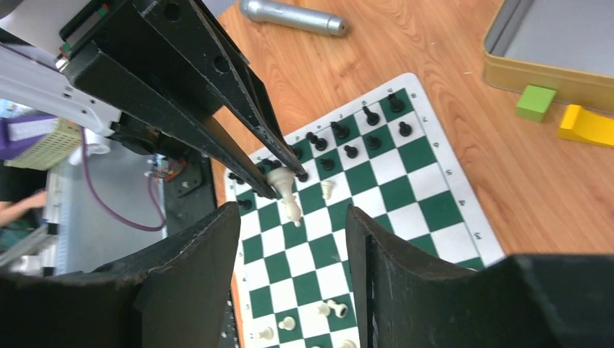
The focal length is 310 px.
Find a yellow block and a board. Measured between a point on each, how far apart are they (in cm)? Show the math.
Yellow block: pixel (587, 127), depth ≈ 28.5 cm
Board: pixel (403, 181), depth ≈ 37.1 cm
Gap across the image ≈ 15.3 cm
Depth gap = 37.1 - 28.5 = 8.6 cm
Distance = sqrt(gap across the image^2 + depth gap^2) = sqrt(15.3^2 + 8.6^2) = 17.6 cm
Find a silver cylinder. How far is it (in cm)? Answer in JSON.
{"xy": [308, 19], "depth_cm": 49.1}
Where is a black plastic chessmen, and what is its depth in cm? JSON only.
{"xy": [371, 115], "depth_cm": 39.9}
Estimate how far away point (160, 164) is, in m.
0.602
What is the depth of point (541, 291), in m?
0.031
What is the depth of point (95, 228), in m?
0.684
